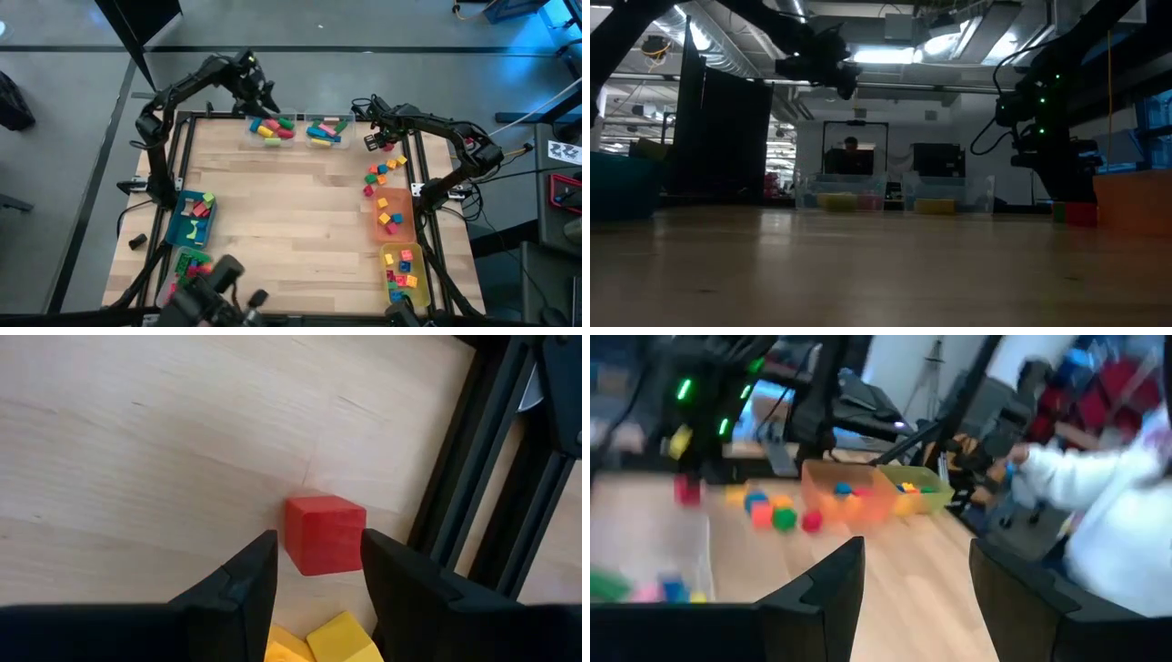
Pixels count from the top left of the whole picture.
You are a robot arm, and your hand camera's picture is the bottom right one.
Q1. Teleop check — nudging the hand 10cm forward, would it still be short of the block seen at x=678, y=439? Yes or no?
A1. yes

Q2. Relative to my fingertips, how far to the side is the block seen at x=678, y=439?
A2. left by 0.270m

